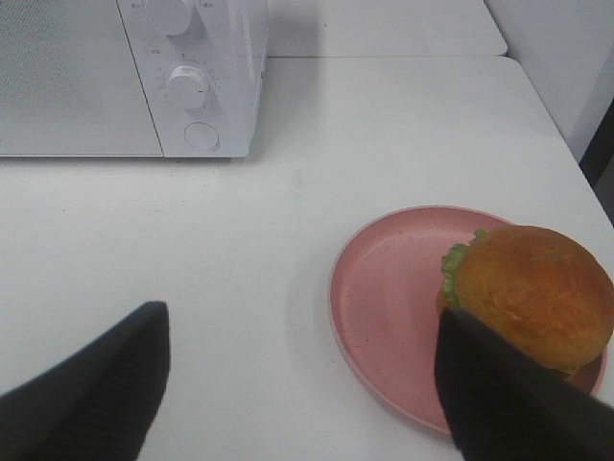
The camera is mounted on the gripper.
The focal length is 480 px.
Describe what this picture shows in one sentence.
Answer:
A burger with a bit of green showing sits at the right side of a round pink plate on a white surface, with a grey panel with round knobs behind and two dark, blurry gripper fingers in the foreground.
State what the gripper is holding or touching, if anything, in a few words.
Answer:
Nothing that can be seen
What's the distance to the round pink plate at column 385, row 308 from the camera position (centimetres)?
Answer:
Roughly 39.7 cm.
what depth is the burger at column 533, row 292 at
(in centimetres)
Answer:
Maybe 28.3 cm.
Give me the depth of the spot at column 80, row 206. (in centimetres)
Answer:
The camera is 49.9 cm from the spot at column 80, row 206.
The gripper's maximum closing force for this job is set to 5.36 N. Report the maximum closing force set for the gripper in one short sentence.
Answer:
The maximum closing force is set to 5.36 N.
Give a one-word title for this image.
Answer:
Burger
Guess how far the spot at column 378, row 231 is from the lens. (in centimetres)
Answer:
Approximately 43.9 cm.
